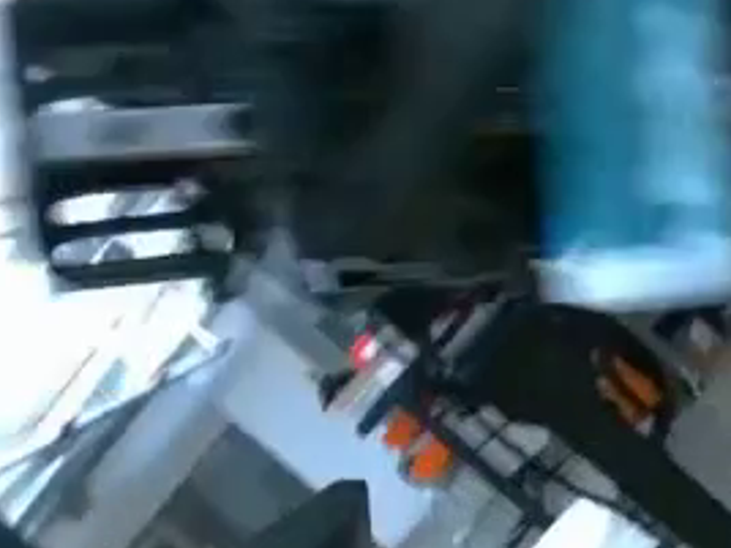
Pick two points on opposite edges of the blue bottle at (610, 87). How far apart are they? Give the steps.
Real size ≈ 2.6 cm
Endpoints: (537, 90), (723, 84)
Apparent size = √((723 − 537)² + (90 − 84)²) = 186 px
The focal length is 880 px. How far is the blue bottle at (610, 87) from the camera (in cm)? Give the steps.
Depth = focal length × real size / apparent size = 880 × 2.6 / 186 = 12.3 cm
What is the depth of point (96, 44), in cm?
17.5
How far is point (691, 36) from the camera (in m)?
0.119
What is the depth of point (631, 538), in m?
2.297
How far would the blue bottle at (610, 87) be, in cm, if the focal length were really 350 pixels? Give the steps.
Depth = focal length × real size / apparent size = 350 × 2.6 / 186 = 4.9 cm
